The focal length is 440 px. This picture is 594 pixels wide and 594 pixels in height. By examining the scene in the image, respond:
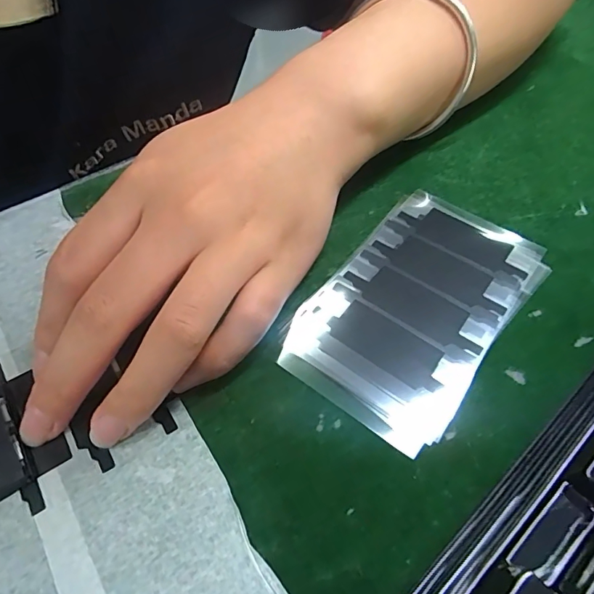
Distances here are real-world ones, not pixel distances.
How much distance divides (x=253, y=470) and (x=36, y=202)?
0.158 metres

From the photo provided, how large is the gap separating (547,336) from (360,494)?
9.1 cm

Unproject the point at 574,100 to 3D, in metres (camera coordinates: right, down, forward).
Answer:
(0.163, -0.115, 0.259)

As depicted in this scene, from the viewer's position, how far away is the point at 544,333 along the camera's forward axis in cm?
16.3

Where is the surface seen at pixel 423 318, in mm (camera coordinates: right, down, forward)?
(47, 8, 165)

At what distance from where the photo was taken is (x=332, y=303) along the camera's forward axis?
0.169m

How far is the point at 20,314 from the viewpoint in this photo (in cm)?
16.8

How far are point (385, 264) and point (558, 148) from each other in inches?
5.02

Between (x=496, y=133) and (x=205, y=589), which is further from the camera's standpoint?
(x=496, y=133)

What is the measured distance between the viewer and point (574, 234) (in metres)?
0.190

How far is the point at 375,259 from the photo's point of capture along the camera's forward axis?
0.180 meters

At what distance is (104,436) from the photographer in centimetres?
13.6

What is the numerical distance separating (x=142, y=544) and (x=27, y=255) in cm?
12.7

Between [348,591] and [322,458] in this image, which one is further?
[322,458]

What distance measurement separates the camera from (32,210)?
0.656 feet

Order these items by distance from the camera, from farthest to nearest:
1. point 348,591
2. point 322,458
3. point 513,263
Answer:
point 513,263
point 322,458
point 348,591

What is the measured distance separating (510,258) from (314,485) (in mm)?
118

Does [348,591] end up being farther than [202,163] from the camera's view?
No

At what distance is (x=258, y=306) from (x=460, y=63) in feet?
0.483

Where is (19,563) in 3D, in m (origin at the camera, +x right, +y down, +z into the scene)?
(-0.076, 0.074, 0.121)

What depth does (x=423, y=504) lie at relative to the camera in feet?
0.421

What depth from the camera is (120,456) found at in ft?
0.452

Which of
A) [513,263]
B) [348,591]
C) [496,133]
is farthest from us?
[496,133]
